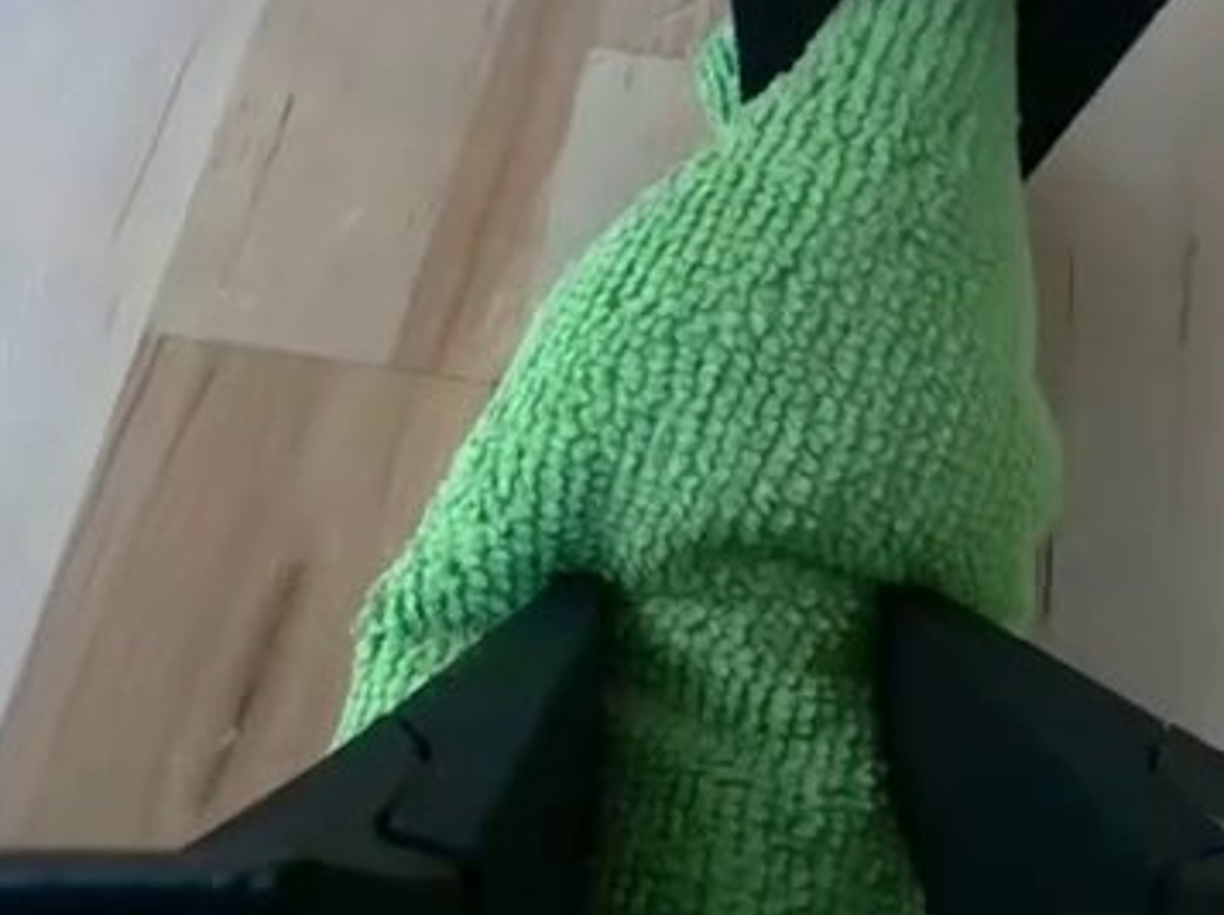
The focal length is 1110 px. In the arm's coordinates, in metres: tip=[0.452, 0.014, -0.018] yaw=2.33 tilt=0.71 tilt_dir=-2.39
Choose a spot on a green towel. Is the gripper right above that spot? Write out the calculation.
Green towel: at (762, 447)
Where the gripper would land: (763, 640)
Offset right in the image ≈ -0.001 m
Offset up in the image ≈ 0.015 m
Image right, in the arm's axes = (cos(yaw), sin(yaw)) = (cos(2.33), sin(2.33)) = (-0.688, 0.725)
Image up, in the arm's axes = (-sin(yaw), cos(yaw)) = (-0.725, -0.688)
Move = offset right × image right + offset up × image up = -0.001 × (-0.688, 0.725) + 0.015 × (-0.725, -0.688) = (-0.010, -0.011) m
Goal = tip + move = (0.452, 0.014) + (-0.010, -0.011) = (0.442, 0.003) m
Distance to move = √((-0.010)² + (-0.011)²) = 0.015 m
Lined up (within 0.02 m)? 0.015 < 0.02, so yes
